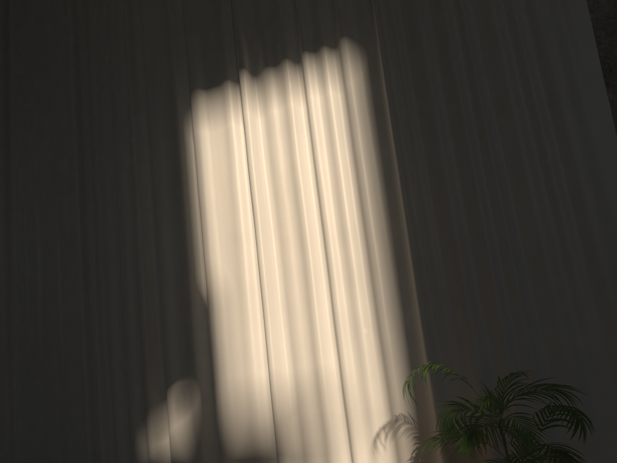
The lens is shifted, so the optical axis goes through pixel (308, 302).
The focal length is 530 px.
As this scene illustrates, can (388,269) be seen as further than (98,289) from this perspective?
No

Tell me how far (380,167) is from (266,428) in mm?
2504

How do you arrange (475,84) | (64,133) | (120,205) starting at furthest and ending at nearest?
(64,133)
(120,205)
(475,84)

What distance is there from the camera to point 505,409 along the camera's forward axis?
124 inches

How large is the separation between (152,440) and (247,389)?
3.69ft

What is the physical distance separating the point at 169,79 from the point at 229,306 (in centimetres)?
254

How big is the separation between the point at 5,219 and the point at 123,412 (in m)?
2.81

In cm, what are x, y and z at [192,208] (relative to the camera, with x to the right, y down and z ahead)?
(-116, -94, 529)

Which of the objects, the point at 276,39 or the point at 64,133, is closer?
the point at 276,39

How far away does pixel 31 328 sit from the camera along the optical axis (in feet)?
19.3

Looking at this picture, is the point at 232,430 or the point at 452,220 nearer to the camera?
the point at 452,220

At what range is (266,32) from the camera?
202 inches

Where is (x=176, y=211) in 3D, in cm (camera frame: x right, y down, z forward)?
(-133, -92, 534)

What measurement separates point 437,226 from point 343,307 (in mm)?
1030

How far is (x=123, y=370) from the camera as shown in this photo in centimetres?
540

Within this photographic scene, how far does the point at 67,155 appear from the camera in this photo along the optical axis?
597cm

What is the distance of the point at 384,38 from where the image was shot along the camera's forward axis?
464 centimetres

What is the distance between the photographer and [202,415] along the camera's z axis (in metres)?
4.94

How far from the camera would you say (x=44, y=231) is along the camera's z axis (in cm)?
596

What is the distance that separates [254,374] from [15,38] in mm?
5283

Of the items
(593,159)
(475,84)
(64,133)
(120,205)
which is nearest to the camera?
(593,159)

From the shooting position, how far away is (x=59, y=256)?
584cm

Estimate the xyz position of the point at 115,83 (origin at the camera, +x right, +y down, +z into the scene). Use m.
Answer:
(-2.10, -2.39, 5.77)
